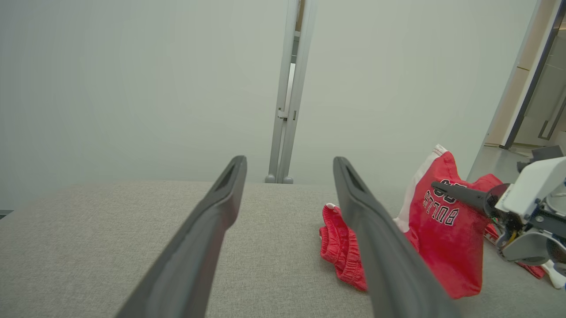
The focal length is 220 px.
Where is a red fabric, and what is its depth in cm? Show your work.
Pixel: (338, 248)
Opposite edges: (330, 208), (346, 282)
Size in pixels = √((346 - 330)² + (282 - 208)²) = 76 px
True size ≈ 10.7 cm
Distance = focal length × true size / size in pixels = 220 × 10.7 / 76 = 31.0 cm
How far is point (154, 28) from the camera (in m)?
0.617
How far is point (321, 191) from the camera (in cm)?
51.8
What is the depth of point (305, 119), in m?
0.792
